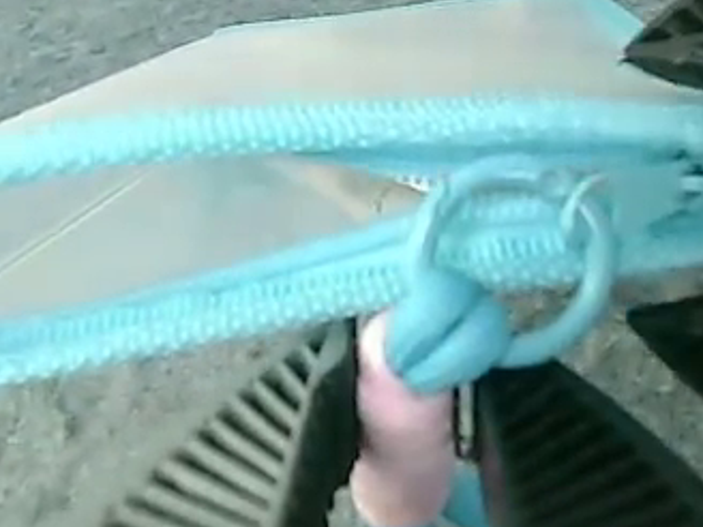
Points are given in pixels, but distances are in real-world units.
Please estimate how far point (x=230, y=470) lies from point (x=148, y=61). A rough figure will do. Estimated: 8 inches.
Is point (x=691, y=277) more distant from the camera than 20 inches? True or false? False
How much more distant than point (x=24, y=455) is point (x=48, y=1)? A rough figure will do. Point (x=48, y=1) sits 4 inches further back.
Farther one, point (x=230, y=470) or point (x=622, y=326)? Farther: point (x=622, y=326)
What's the depth to point (x=545, y=354)? A rough figure will do. Close to 4 inches.
Can you tell if point (x=148, y=61) is more than 20 inches away from the camera? True or false? False
Taking depth into account, what's the distance between point (x=24, y=455) and point (x=691, y=277)? A rough figure will do. I get 7 inches.
